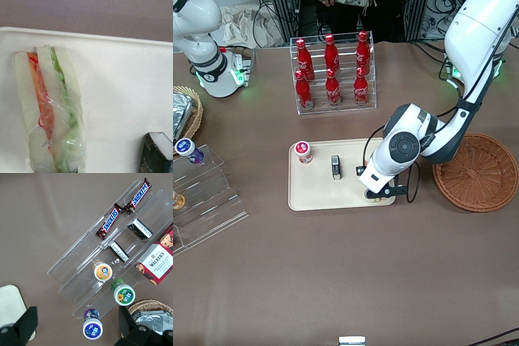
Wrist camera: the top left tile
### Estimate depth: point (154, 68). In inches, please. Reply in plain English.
Relative to the camera, point (154, 68) sits at a depth of 9 in.

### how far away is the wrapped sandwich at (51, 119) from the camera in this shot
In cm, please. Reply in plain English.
The distance between the lens and the wrapped sandwich at (51, 119) is 14 cm.

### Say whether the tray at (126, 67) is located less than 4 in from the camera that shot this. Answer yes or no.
No

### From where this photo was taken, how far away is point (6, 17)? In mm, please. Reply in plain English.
The depth of point (6, 17) is 196 mm.

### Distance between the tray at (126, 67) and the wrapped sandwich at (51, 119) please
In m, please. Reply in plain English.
Measured point to point, the tray at (126, 67) and the wrapped sandwich at (51, 119) are 0.12 m apart.

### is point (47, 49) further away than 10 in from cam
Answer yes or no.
No

